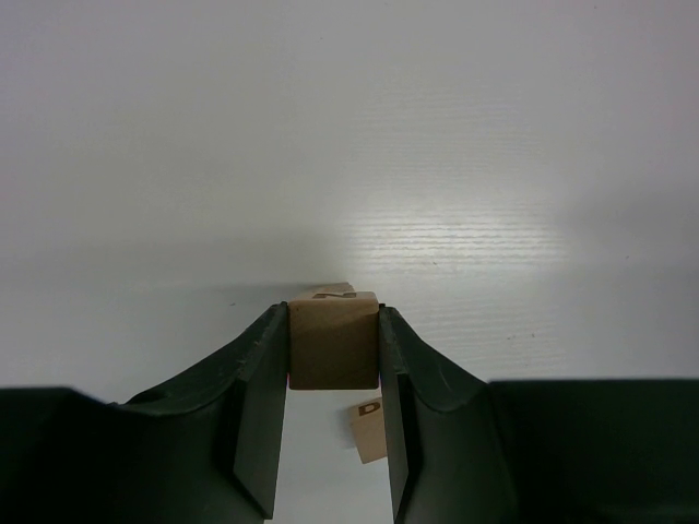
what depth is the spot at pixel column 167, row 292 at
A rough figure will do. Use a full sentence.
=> The estimated depth of the spot at pixel column 167, row 292 from the camera is 31 cm.
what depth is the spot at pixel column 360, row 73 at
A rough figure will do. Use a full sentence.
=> The estimated depth of the spot at pixel column 360, row 73 from the camera is 31 cm.
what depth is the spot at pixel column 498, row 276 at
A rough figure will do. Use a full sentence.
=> The estimated depth of the spot at pixel column 498, row 276 from the camera is 32 cm.
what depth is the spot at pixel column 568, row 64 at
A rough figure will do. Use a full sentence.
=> The estimated depth of the spot at pixel column 568, row 64 from the camera is 32 cm.
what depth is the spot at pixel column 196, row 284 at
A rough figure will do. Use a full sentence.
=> The estimated depth of the spot at pixel column 196, row 284 from the camera is 31 cm.
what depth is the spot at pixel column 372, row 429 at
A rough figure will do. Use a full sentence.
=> The estimated depth of the spot at pixel column 372, row 429 from the camera is 28 cm.
